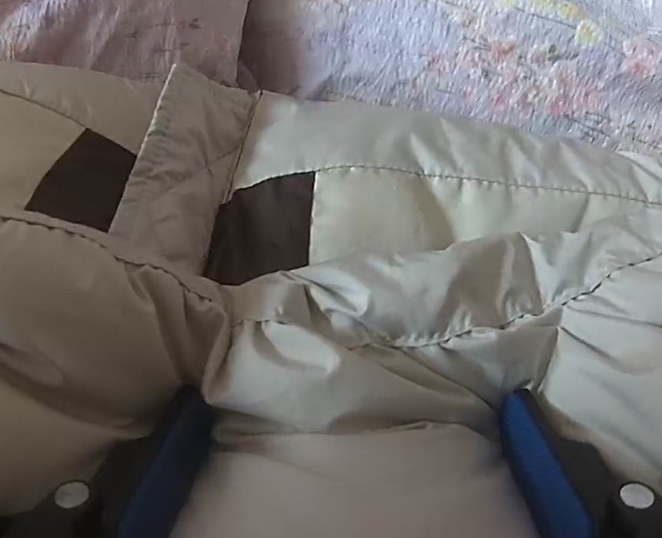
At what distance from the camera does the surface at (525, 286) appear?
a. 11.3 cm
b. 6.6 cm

a.

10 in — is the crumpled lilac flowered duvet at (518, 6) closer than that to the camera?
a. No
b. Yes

b.

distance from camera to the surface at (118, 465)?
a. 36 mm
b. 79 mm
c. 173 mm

b.

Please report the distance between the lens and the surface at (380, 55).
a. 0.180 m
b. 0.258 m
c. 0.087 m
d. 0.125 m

a.

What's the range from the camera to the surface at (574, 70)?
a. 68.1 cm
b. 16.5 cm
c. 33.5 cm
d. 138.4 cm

b.

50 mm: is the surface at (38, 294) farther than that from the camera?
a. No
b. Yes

b.

